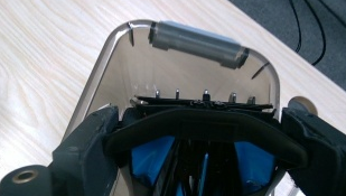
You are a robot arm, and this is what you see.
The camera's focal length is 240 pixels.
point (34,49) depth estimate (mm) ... 347
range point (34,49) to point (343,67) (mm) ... 1326
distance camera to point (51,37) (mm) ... 357
